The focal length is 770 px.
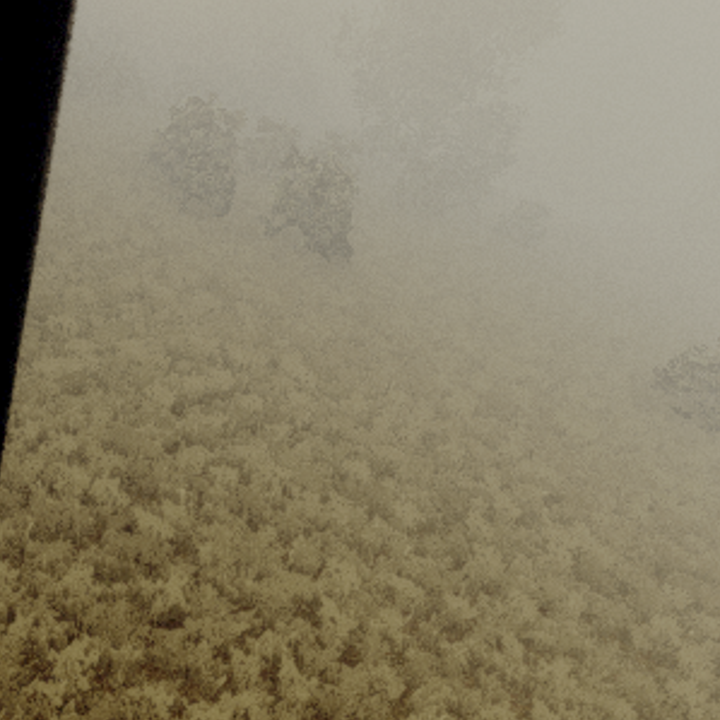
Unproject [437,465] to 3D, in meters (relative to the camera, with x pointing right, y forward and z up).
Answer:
(1.40, 15.17, -2.11)

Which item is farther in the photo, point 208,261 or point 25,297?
point 208,261

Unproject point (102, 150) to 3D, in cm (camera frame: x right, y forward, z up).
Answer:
(-1064, 3148, 845)

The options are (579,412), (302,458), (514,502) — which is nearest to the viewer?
(302,458)

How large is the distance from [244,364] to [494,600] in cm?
679

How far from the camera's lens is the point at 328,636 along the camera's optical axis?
9381 mm

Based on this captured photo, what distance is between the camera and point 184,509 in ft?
34.5

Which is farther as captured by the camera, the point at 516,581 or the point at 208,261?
the point at 208,261

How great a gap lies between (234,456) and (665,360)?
20007 millimetres

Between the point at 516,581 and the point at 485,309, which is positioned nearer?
the point at 516,581

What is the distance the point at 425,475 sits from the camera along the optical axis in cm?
1418

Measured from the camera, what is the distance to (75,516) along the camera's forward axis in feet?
30.7

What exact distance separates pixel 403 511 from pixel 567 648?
3.46m

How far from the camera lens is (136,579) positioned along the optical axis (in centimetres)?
896

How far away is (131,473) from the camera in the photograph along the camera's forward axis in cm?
1108

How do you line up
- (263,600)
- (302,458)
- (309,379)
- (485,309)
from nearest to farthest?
(263,600) < (302,458) < (309,379) < (485,309)

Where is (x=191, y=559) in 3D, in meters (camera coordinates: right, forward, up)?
(-2.26, 9.84, -2.69)

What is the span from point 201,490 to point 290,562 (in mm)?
2081

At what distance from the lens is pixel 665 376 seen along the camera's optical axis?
2435 centimetres
